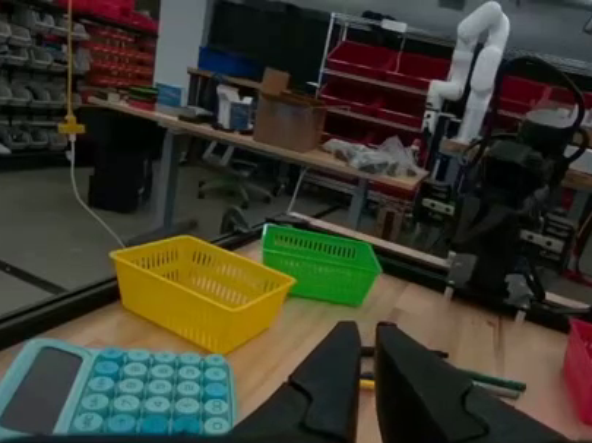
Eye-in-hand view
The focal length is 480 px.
* **fingertip-to-blue calculator located at (75,389) displacement (cm; positive means left and up and forward):** [18, -13, 17]
